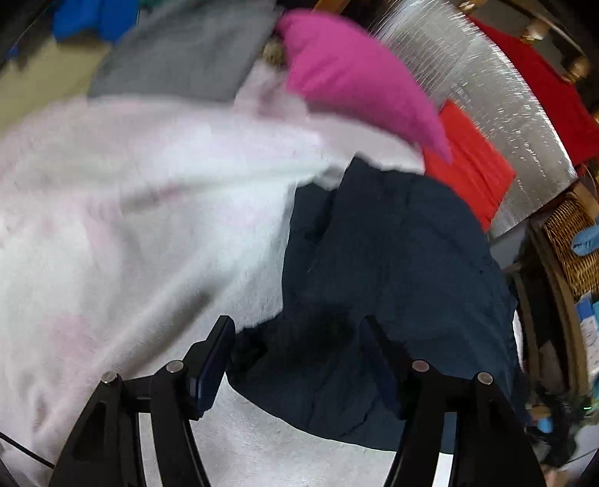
<question>Is the spot at (404, 165) set back farther from the camera than the spot at (322, 55)? (yes/no)</question>
<answer>yes</answer>
<question>Judge whether the spot at (291, 182) lies more than 630 mm away from the camera. (yes/no)</question>
<answer>no</answer>
<question>Please tell me the depth of the spot at (322, 178) as seen from the camera. In mm, please. A rough figure will do.</question>
<answer>314 mm</answer>
<question>How much deeper does the spot at (330, 124) sit in the image than the spot at (148, 205) in mm? A rough figure will do.</question>
<answer>234 mm</answer>
<question>distance the spot at (322, 178) and the spot at (148, 205)
In mm, please. A rough figure will do.</question>
<answer>220 mm</answer>
<question>Depth reading at the spot at (201, 206) in mm? A rough figure will do.</question>
<answer>199 mm</answer>
